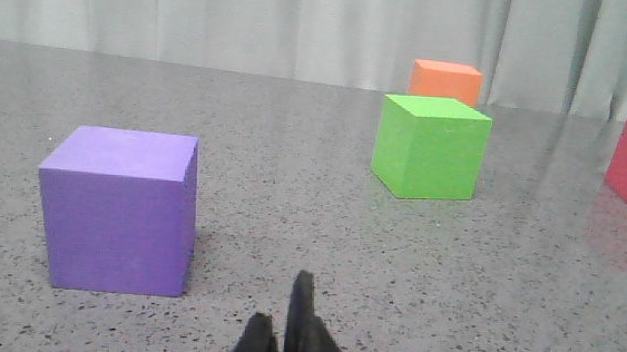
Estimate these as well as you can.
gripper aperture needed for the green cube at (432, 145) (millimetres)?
about 81 millimetres
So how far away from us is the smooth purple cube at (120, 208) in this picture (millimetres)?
about 237 millimetres
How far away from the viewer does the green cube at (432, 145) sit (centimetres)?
about 38.7 centimetres
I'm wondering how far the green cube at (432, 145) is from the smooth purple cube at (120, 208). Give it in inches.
about 9.2 inches
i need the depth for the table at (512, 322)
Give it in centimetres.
about 27.3 centimetres
